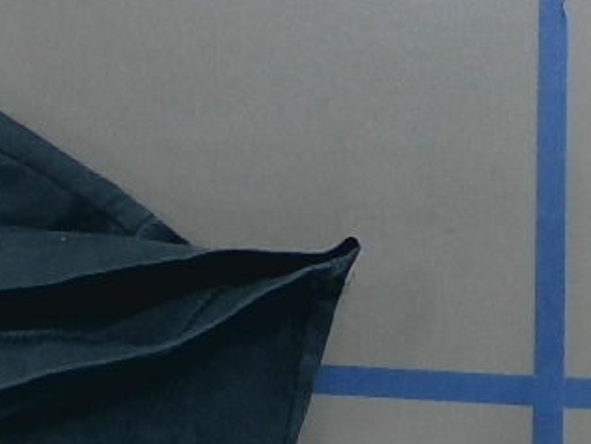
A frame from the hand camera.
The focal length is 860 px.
### What's the depth of point (127, 418) in this frame in inches? A rough figure will do.
11 in

### Is the camera more than 20 in away from point (282, 364)? Answer yes or no.
no

### Estimate how far point (224, 25) lies from point (282, 364) in the physical scene. Measure in inches. A rough figure will do.
5 in

### Where along the depth axis is point (187, 83), counting from the camera in inches? A rough figure will do.
12 in

